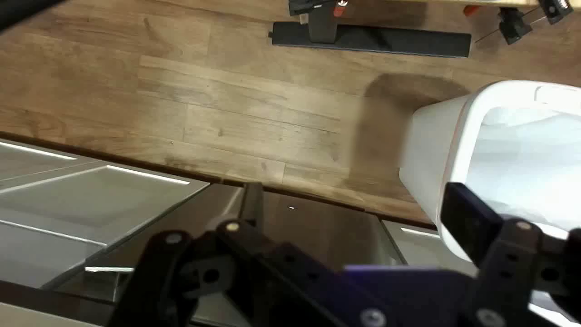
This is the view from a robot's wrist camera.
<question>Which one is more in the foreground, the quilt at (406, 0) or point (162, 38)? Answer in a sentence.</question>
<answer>I don't see any quilt in this image.</answer>
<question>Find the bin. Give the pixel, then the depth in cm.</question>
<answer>(427, 150), 95 cm</answer>
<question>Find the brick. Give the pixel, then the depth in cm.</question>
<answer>This photo doesn't show any brick.</answer>
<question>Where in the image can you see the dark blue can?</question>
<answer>This image doesn't seem to have a dark blue can in it.</answer>
